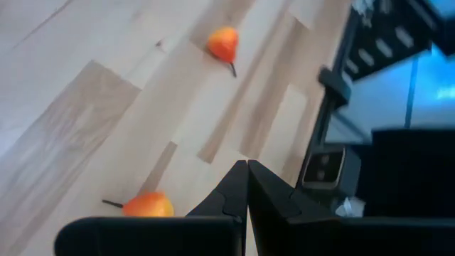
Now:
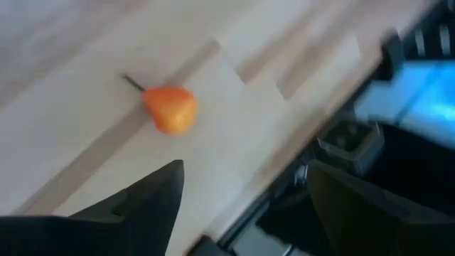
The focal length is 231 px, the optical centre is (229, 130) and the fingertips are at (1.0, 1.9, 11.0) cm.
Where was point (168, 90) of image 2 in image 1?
[143, 198]
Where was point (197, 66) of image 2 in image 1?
[163, 168]
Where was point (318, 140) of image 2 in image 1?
[301, 181]
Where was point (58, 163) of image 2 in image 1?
out of view
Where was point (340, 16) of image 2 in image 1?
[272, 77]
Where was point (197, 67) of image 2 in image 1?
[164, 169]
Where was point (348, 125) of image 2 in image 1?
[322, 156]
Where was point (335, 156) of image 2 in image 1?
[320, 190]
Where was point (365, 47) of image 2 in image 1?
[306, 88]
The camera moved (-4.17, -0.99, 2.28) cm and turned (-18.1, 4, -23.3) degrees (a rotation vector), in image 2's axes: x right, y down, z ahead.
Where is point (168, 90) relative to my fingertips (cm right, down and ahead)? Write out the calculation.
Same point in image 1: (143, 198)
Lens distortion: small
With the camera's turn undone = (143, 198) rotated by (18.1, -4, 23.3) degrees = (121, 83)
Shift in x = 121 − 168 = -47 px
Pixels from centre = 121 − 229 = -108 px
Depth = (focal length × move right − pixels from centre × move ahead) / shift = (231 × (-4.17) − (-108) × 2.28) / (-47) = (-963.27 − (-246.24)) / (-47) = -717.03 / (-47) = 15.3 cm
Right of the camera = (x − centre x) × depth / focal length = (168 − 229) × 15.3 / 231 = -4.0 cm
Down from the camera = (y − centre y) × depth / focal length = (90 − 130) × 15.3 / 231 = -2.6 cm
Offset = (right, down, depth) − fingertips = (-4.0, -2.6, 15.3) − (1.0, 1.9, 11.0) = (-5.0, -4.5, 4.3) cm
Would the fingertips close on that exact spot? no
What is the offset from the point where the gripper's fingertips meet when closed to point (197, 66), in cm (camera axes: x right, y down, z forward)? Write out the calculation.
Same point in image 1: (163, 168)
Lens distortion: small
With the camera's turn undone = (163, 168) rotated by (18.1, -4, 23.3) degrees = (149, 62)
Shift in x = 149 − 197 = -48 px
Pixels from centre = 149 − 229 = -80 px
Depth = (focal length × move right − pixels from centre × move ahead) / shift = (231 × (-4.17) − (-80) × 2.28) / (-48) = (-963.27 − (-182.4)) / (-48) = -780.87 / (-48) = 16.3 cm
Right of the camera = (x − centre x) × depth / focal length = (197 − 229) × 16.3 / 231 = -2.3 cm
Down from the camera = (y − centre y) × depth / focal length = (66 − 130) × 16.3 / 231 = -4.5 cm
Offset = (right, down, depth) − fingertips = (-2.3, -4.5, 16.3) − (1.0, 1.9, 11.0) = (-3.3, -6.4, 5.3) cm
Would the fingertips close on that exact spot? no
